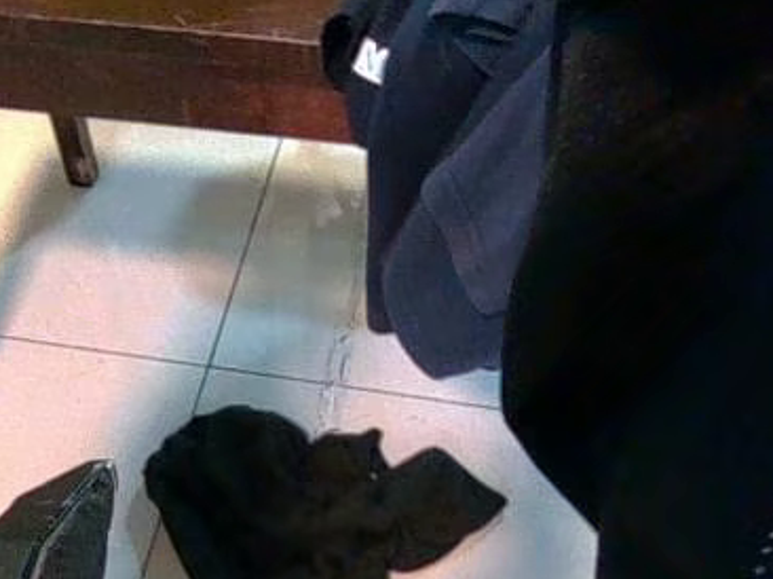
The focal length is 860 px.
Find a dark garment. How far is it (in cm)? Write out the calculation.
Position in the image: (292, 529)
Edges: (155, 501), (444, 553)
Size in pixels = sqrt((444 - 155)^2 + (553 - 501)^2) = 294 px
Physical size ≈ 32.3 cm
Depth = focal length * physical size / size in pixels = 860 * 32.3 / 294 = 94.5 cm
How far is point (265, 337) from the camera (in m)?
1.17
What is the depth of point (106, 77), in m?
0.49
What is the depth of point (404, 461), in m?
1.00
